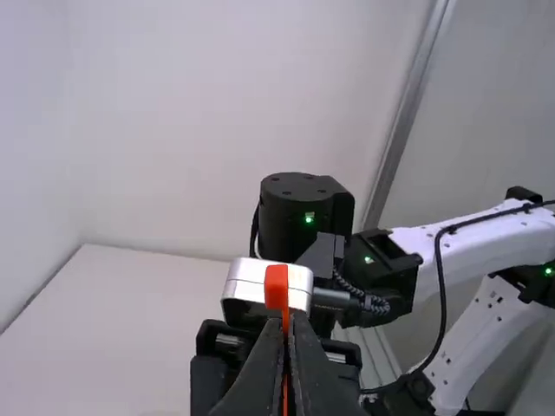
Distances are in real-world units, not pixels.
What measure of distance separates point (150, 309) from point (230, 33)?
0.657 meters

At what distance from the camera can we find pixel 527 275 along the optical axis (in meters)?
0.393

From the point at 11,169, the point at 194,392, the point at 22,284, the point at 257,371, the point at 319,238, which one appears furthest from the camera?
the point at 22,284

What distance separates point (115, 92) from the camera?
31.51 inches

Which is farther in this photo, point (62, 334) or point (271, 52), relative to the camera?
point (271, 52)

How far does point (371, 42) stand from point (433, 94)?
0.196m

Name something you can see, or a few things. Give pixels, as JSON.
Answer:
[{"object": "cable tie", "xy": [275, 289]}]

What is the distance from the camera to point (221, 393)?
0.582ft

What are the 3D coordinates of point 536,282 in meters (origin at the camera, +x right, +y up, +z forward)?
(0.289, -0.081, 0.385)

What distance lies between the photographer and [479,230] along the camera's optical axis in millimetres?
343

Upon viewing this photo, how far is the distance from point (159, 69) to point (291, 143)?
0.360 m

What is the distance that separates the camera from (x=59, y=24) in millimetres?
713

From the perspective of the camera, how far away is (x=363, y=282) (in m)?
0.289

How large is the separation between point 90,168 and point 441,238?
2.827ft

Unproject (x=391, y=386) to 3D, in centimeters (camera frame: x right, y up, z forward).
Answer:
(15.6, -25.6, 49.1)

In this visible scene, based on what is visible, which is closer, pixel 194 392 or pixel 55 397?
pixel 194 392

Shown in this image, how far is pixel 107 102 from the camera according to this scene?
80.8 cm

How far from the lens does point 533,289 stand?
0.387 m
